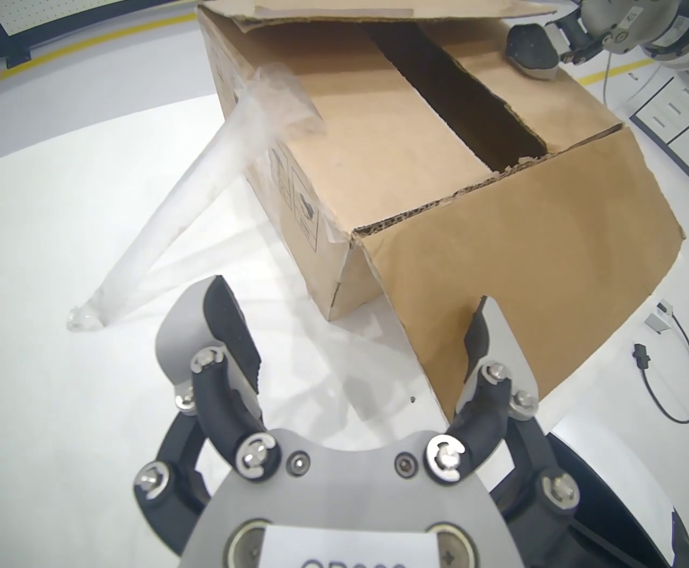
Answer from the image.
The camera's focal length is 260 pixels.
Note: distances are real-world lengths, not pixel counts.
Could you work out the distance between the spot at (602, 160) and the spot at (113, 255)?
46.1cm.

Please give distance of the spot at (258, 324) from the spot at (341, 359).
9.0cm.

Could you work out the distance between the spot at (508, 418) and the spot at (569, 258)?
13.8cm.

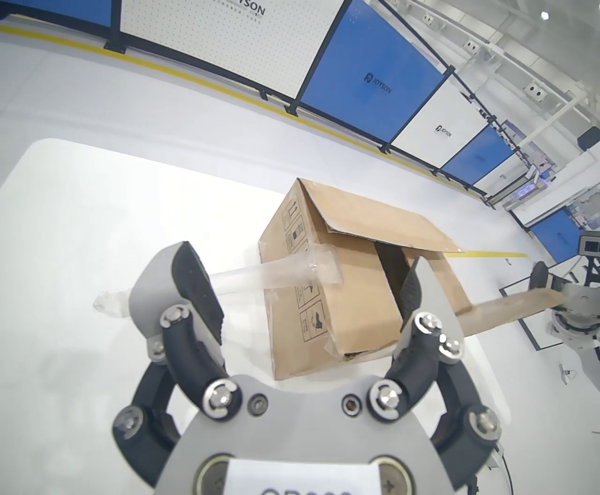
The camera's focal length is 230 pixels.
Could you work out the distance between the spot at (535, 102) and the spot at (404, 148)?
383.9cm.

Please give distance of the spot at (278, 290) from the spot at (544, 238).
604.5cm.

Could you work out the distance between the spot at (191, 297) and the spot at (438, 109)?
334.6cm.

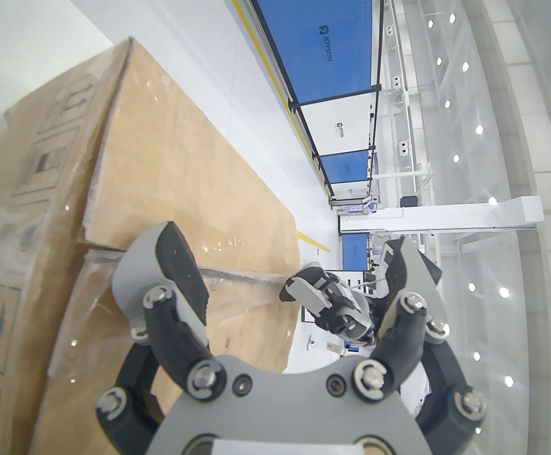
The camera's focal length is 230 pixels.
Could you work out the distance between the spot at (104, 202) and the spot at (433, 152)?
703.7cm.

Please give distance of the spot at (401, 265) from the spot at (395, 61).
727.8cm.

Could you work out the distance between the spot at (413, 325) and the spot at (50, 150)?
18.0cm.

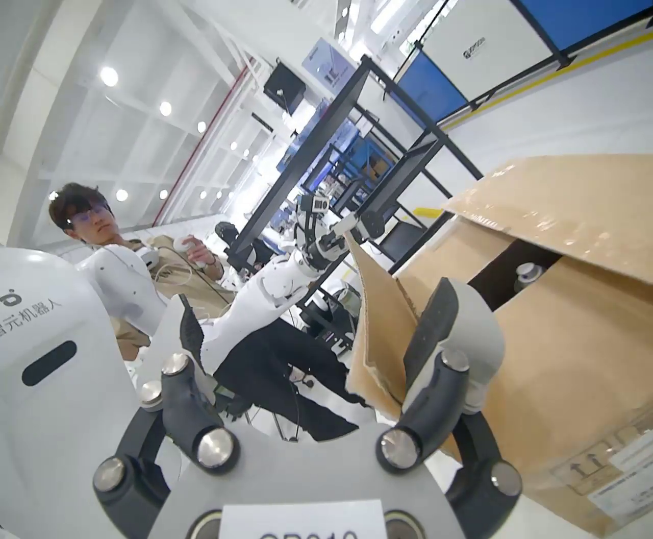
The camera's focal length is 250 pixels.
Could you work out the distance between the spot at (557, 320) and the spot at (227, 146)?
573.9cm.

Please give distance of the spot at (474, 400) from the spot at (290, 361).
93.1cm.

Could you work out the distance between the spot at (512, 443) and the spot at (512, 69)?
330.1cm.

